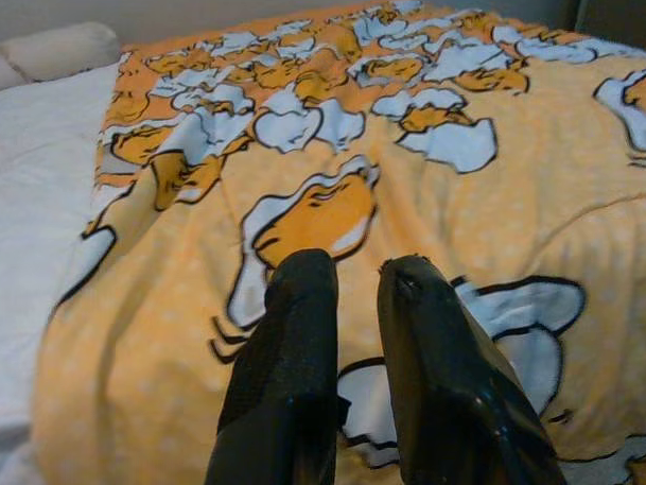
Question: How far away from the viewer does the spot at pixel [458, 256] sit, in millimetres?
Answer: ~347 millimetres.

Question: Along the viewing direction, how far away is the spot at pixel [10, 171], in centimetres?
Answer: ~67.2 centimetres.

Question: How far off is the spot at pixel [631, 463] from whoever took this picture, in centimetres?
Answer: ~46.4 centimetres.

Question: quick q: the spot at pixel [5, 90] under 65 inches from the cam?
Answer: Yes.

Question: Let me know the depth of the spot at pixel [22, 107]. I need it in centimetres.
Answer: ~94.4 centimetres.

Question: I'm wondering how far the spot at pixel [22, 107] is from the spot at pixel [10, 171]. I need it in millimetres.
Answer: ~372 millimetres.

